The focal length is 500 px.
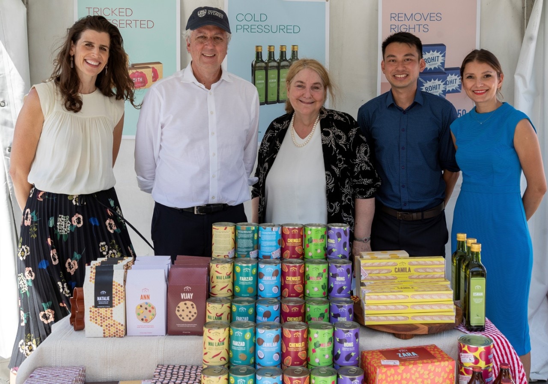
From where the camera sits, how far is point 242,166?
110 inches

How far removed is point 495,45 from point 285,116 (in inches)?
62.6

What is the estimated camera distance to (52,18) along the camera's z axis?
319cm

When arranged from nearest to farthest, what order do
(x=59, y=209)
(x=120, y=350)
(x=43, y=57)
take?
(x=120, y=350) < (x=59, y=209) < (x=43, y=57)

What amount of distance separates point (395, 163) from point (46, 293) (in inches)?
76.4

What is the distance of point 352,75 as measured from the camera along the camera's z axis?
3.40 metres

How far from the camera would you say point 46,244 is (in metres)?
2.35

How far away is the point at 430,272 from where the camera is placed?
1777mm

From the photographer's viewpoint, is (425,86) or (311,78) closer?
(311,78)

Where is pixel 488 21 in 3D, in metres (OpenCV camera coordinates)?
(1.43, -1.14, 3.34)

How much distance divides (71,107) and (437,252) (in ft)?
7.07

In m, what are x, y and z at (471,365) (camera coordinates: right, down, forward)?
(0.58, 0.51, 1.47)

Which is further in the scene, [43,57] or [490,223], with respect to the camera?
[43,57]

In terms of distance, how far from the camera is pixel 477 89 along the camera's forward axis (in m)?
2.63

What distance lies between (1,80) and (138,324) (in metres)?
2.13

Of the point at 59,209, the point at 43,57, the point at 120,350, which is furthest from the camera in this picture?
the point at 43,57

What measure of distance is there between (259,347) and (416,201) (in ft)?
5.58

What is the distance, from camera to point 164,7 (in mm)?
3225

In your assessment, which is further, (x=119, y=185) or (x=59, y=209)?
(x=119, y=185)

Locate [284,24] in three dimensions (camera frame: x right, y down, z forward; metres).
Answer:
(0.07, -1.11, 3.33)

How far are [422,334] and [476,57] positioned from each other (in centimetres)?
164

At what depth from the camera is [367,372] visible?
4.80ft

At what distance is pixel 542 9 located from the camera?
318 centimetres
